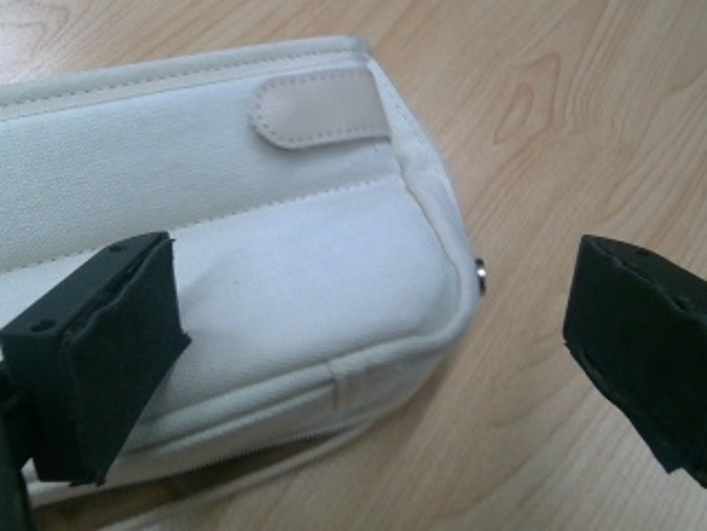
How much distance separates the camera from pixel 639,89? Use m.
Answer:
0.207 m
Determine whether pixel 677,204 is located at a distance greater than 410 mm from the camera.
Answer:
nope
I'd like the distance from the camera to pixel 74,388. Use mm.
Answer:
65 mm
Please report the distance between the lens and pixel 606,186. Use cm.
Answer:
18.3 cm
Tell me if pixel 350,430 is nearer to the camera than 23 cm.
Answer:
yep
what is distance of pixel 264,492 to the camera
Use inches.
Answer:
5.0 in
